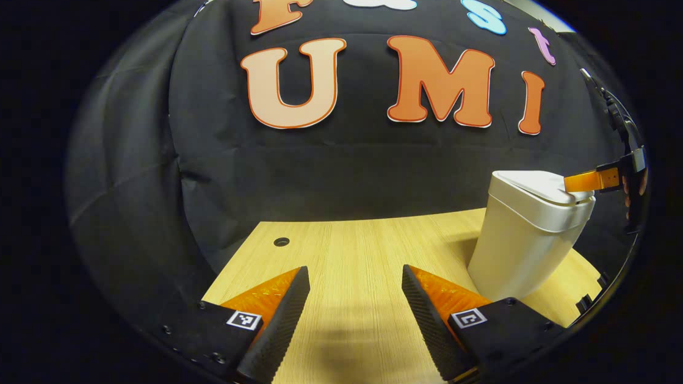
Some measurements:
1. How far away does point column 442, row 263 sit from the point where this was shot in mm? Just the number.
466
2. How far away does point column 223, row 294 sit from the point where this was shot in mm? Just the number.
380
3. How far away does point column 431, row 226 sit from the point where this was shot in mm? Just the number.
623
